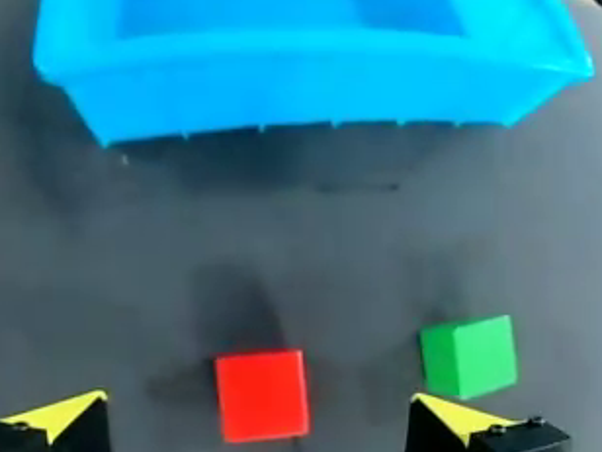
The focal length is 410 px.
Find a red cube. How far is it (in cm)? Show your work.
Pixel: (260, 396)
Endpoints: (217, 401), (308, 392)
Apparent span = √((308 − 217)² + (401 − 392)²) = 91 px
True span ≈ 3.2 cm
Depth = focal length × true span ÷ apparent span = 410 × 3.2 ÷ 91 = 14.4 cm
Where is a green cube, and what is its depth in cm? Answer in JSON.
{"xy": [472, 357], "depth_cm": 14.2}
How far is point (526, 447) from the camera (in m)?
0.055
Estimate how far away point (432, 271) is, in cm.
17.8
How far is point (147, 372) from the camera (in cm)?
16.0
